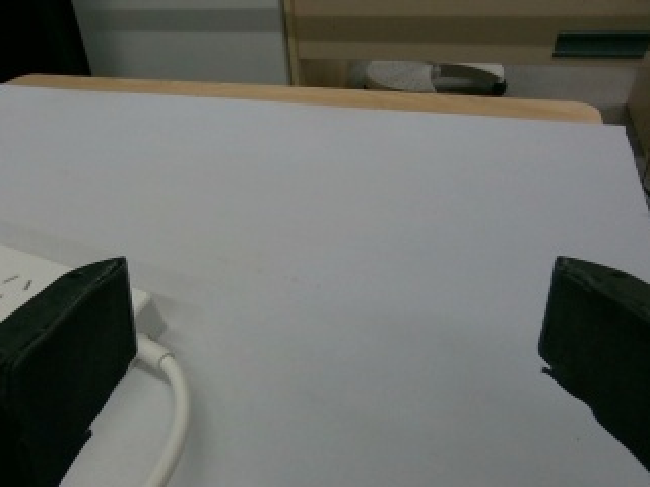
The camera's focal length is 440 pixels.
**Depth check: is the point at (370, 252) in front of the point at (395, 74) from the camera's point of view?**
yes

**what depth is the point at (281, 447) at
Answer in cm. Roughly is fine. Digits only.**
18

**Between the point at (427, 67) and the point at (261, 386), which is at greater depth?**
point at (427, 67)

